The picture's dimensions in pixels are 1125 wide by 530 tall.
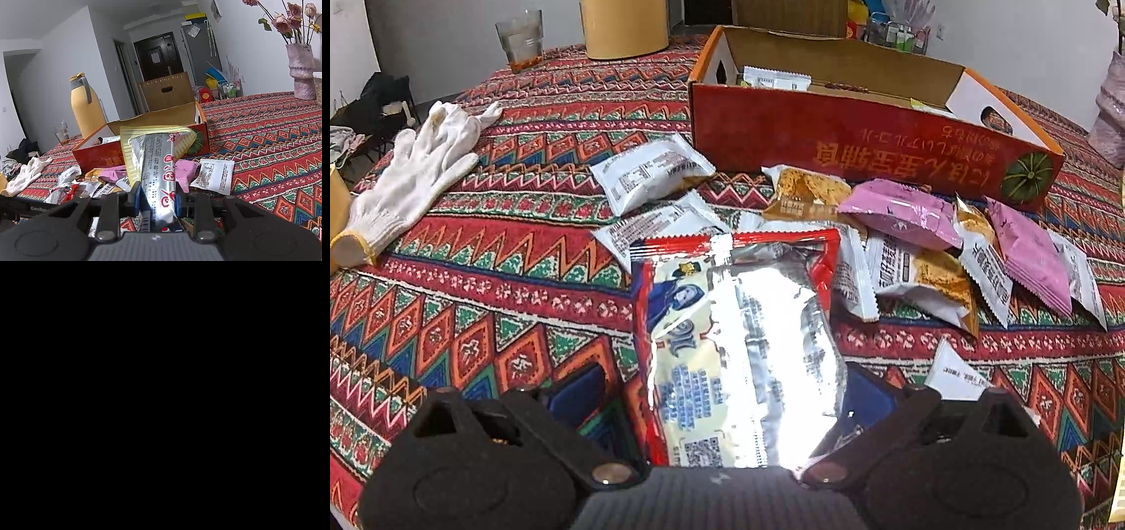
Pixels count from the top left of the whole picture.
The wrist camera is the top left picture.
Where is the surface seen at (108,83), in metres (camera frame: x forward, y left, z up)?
(2.837, 0.923, 0.832)

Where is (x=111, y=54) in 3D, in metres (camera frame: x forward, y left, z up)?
(3.140, 0.991, 1.576)

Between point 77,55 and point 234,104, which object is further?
point 77,55

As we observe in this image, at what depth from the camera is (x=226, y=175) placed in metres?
0.252

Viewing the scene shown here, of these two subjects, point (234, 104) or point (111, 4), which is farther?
point (111, 4)

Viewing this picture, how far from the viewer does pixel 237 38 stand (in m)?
1.549

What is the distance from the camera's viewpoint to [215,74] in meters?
2.583

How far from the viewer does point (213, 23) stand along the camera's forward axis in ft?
7.649

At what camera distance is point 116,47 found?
11.215ft

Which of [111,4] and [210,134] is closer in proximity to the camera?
[210,134]

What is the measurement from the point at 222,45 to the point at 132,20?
2.954m

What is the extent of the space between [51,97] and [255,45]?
362.3 centimetres

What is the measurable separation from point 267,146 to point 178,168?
19.6 centimetres

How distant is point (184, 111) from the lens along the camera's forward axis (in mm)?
546

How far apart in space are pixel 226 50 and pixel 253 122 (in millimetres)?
2181

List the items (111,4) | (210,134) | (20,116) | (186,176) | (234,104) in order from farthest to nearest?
1. (20,116)
2. (111,4)
3. (234,104)
4. (210,134)
5. (186,176)

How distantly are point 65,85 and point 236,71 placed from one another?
118.33 inches

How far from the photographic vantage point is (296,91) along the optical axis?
552mm

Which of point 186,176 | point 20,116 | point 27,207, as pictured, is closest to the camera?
point 27,207

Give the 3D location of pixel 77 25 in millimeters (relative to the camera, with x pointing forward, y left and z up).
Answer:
(2477, 1537, 2010)

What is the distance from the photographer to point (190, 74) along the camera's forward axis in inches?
185.73

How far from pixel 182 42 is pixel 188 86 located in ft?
12.476

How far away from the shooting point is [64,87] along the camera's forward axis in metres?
2.937
